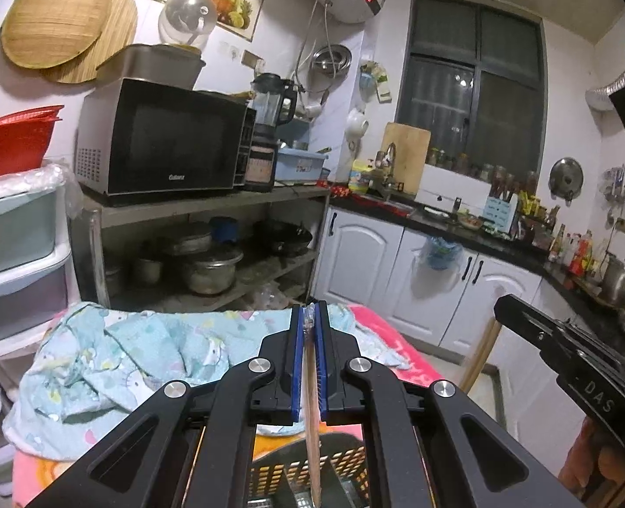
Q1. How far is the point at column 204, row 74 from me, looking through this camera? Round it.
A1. Depth: 88cm.

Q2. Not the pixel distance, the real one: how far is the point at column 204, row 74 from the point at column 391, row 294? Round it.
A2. About 142cm apart.

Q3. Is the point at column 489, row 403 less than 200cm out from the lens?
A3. Yes.

